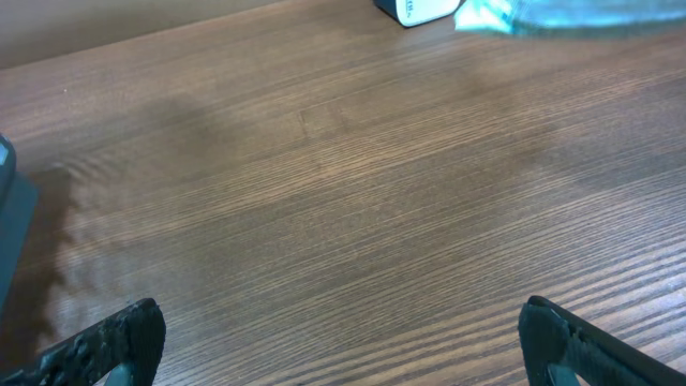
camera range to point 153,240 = 10 inches
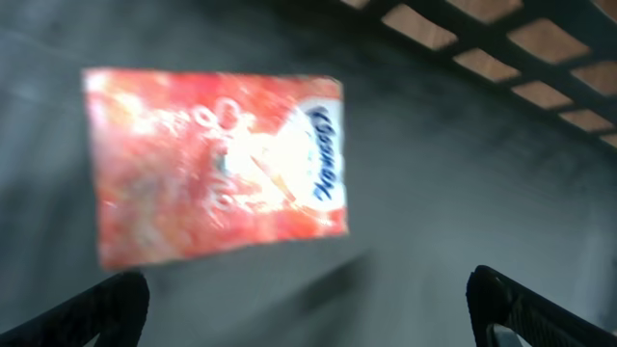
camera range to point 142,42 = 4 inches
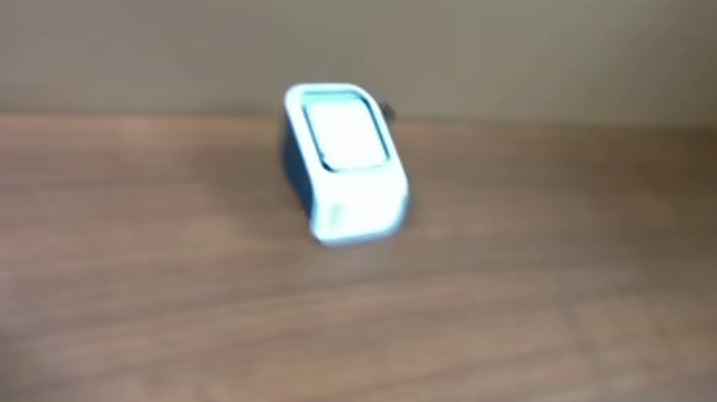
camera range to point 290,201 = 24 inches
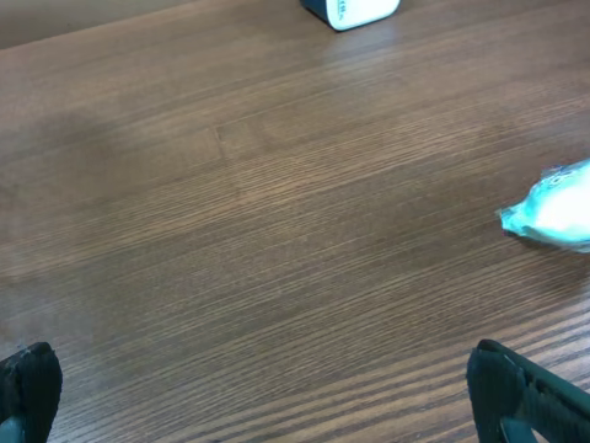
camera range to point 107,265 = 10 inches
